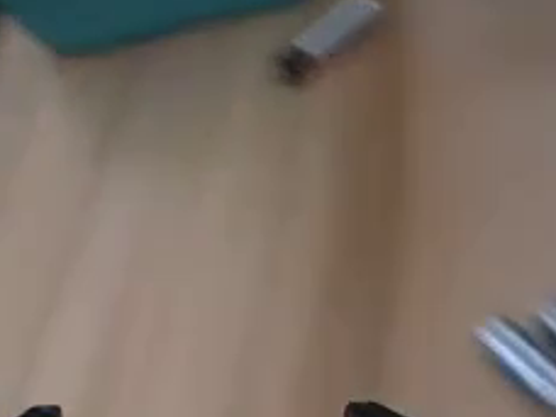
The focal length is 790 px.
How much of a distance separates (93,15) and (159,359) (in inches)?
8.11

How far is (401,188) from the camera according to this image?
310 mm

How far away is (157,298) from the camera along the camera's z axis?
312 mm

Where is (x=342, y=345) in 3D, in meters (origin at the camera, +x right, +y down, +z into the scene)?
(0.021, 0.047, 0.274)

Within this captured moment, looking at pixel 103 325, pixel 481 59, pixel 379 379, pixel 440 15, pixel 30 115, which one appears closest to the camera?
pixel 379 379

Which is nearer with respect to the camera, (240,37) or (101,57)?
(240,37)

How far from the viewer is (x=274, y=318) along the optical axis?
290 mm

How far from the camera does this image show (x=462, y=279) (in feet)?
0.909

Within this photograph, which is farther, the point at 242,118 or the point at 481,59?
the point at 242,118

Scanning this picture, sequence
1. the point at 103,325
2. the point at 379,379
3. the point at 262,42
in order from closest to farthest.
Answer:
the point at 379,379 < the point at 103,325 < the point at 262,42

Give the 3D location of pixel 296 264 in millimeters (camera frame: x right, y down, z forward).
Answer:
(6, 21, 302)

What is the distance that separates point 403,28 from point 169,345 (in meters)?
0.172

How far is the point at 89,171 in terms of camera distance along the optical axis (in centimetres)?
37.7

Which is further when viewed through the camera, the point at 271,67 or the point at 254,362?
the point at 271,67

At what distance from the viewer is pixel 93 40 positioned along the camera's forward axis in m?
0.430

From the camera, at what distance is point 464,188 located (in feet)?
0.987

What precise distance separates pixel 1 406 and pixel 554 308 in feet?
0.673

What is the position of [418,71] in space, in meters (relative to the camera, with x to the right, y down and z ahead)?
(0.054, -0.054, 0.347)

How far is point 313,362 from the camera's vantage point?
273 mm

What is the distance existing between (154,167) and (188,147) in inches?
0.70

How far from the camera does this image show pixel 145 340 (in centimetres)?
30.1

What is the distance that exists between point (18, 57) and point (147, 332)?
0.239 metres

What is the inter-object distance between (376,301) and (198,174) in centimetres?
10.8
